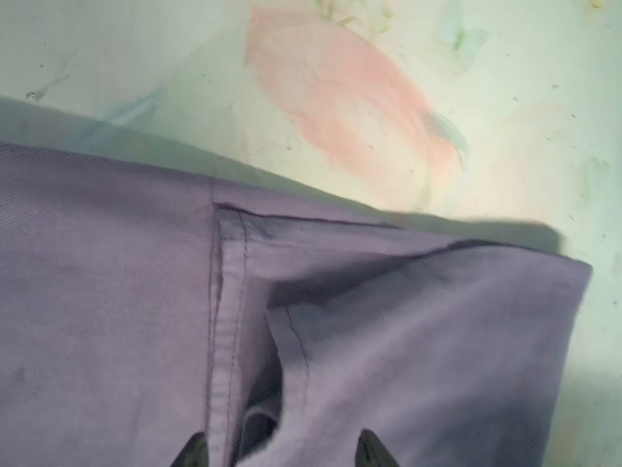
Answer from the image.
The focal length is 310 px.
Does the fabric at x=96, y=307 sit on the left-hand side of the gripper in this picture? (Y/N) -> Y
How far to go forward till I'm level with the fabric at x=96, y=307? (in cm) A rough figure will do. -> 7 centimetres along the approach axis.
